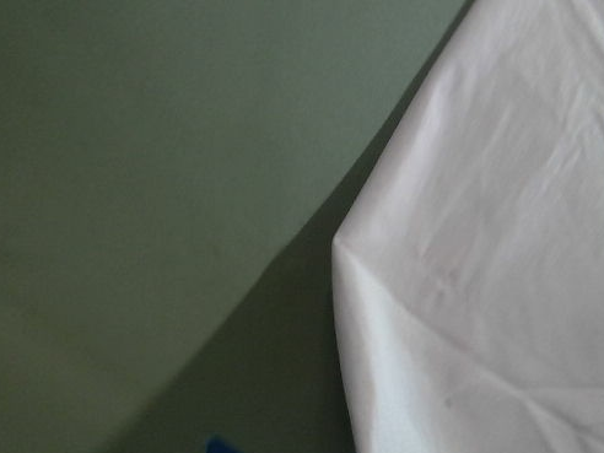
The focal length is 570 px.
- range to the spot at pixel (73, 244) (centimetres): 20.1
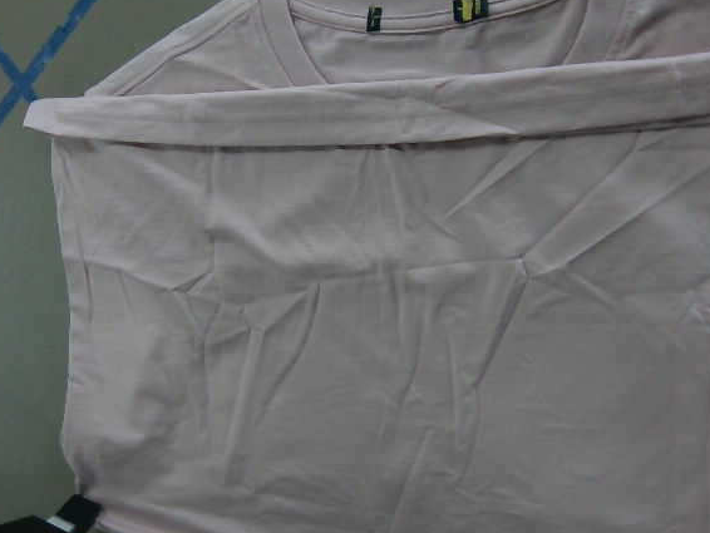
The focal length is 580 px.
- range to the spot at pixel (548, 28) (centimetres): 28.2
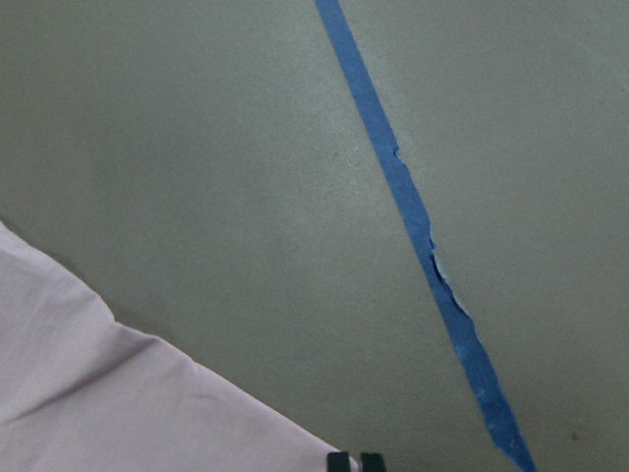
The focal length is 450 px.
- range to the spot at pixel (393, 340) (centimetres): 17.0
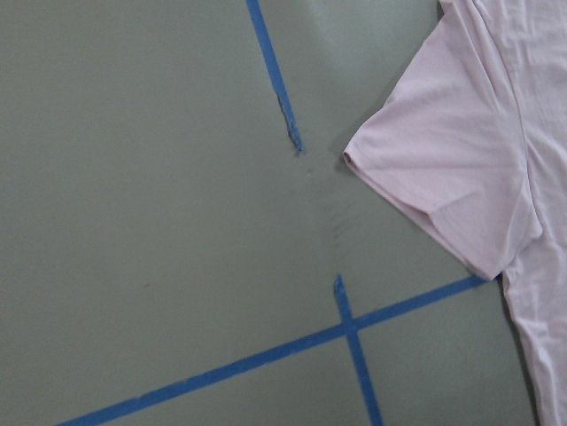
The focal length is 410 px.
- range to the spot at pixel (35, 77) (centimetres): 32.0
